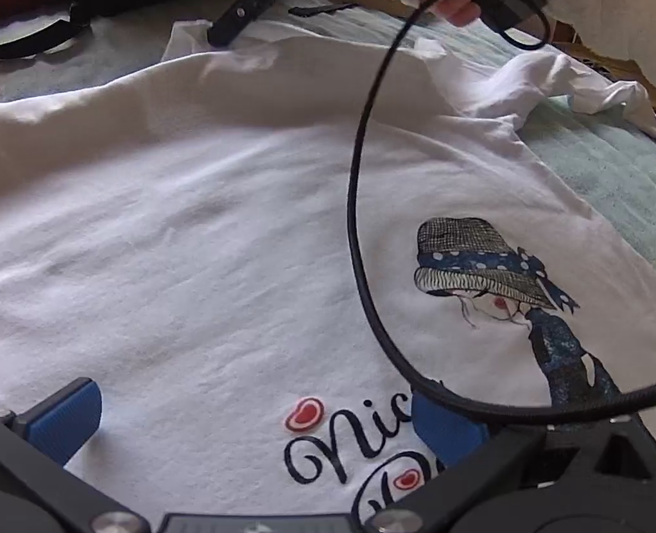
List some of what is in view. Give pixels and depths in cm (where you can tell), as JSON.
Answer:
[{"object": "white T-shirt", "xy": [147, 236], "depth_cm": 19.8}, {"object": "black cable", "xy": [353, 235]}]

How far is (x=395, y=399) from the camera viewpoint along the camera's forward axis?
0.162 meters

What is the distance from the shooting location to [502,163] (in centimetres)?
28.4

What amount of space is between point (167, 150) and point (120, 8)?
35.6 centimetres

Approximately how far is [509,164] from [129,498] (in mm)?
274

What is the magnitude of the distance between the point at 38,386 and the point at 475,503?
0.144 metres

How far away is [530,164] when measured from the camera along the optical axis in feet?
0.944

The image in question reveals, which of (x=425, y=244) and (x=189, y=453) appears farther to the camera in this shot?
(x=425, y=244)

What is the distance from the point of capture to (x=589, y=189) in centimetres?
30.1

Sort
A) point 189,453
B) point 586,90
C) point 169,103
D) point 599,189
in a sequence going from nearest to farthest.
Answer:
point 189,453 → point 169,103 → point 599,189 → point 586,90

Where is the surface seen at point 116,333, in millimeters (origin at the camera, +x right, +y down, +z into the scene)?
(-77, 25, 162)

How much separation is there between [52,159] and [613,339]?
0.968 ft

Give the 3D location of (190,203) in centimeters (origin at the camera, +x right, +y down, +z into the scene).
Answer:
(-6.4, -2.9, 21.6)

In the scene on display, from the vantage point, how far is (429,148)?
0.917ft

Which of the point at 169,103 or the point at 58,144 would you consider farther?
the point at 169,103

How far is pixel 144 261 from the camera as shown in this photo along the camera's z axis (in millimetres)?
189

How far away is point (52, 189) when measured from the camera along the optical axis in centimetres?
21.2

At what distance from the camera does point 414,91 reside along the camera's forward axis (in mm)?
305
